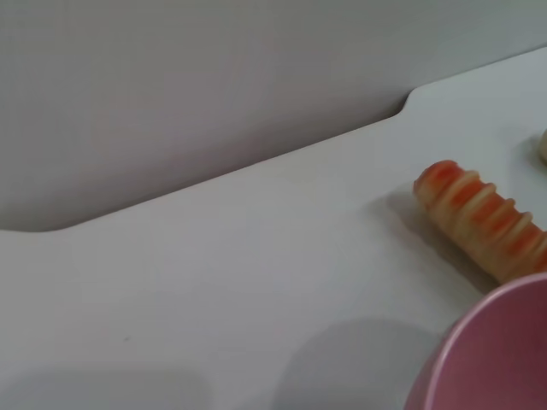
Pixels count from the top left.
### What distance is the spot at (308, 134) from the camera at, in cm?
45.9 centimeters

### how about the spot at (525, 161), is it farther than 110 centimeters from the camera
no

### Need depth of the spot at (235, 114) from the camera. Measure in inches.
15.1 inches

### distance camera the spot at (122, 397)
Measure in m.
0.267 meters

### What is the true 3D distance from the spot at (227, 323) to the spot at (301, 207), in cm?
11.2 centimeters

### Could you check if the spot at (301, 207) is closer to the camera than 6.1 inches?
no

